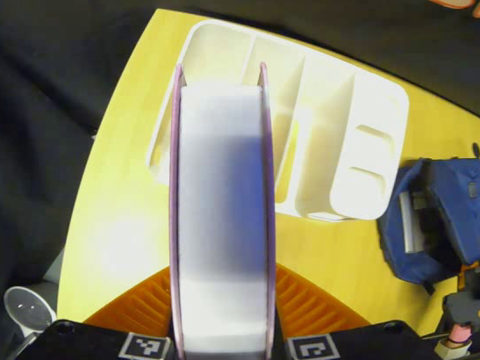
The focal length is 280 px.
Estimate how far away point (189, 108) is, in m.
0.115
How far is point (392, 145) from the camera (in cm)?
37.0
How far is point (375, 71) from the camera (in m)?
0.560
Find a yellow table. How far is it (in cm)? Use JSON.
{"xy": [124, 242], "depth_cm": 40.1}
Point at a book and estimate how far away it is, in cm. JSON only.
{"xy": [223, 242], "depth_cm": 9.9}
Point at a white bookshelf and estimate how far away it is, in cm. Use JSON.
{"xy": [334, 137], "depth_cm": 39.9}
